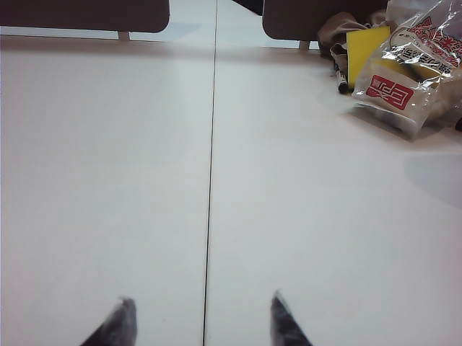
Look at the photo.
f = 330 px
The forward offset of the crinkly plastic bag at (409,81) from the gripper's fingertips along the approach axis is 374 mm.
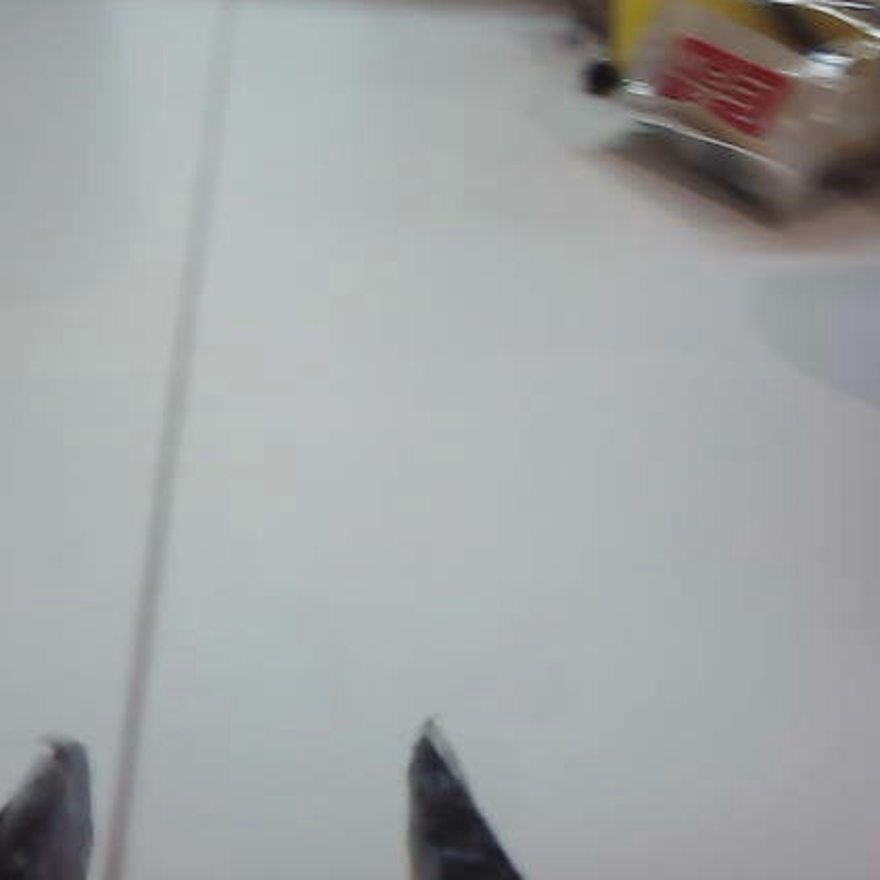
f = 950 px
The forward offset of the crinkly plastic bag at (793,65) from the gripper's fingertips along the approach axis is 376 mm.
